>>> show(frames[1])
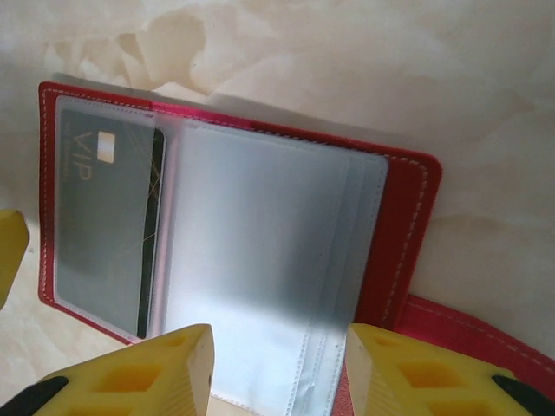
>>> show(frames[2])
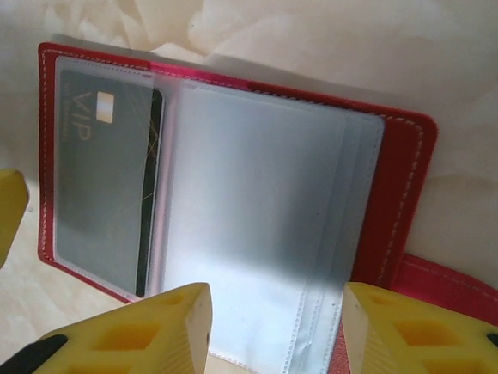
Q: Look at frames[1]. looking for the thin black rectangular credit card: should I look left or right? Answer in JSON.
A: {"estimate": "left"}
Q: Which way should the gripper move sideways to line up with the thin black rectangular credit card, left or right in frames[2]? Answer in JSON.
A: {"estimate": "left"}
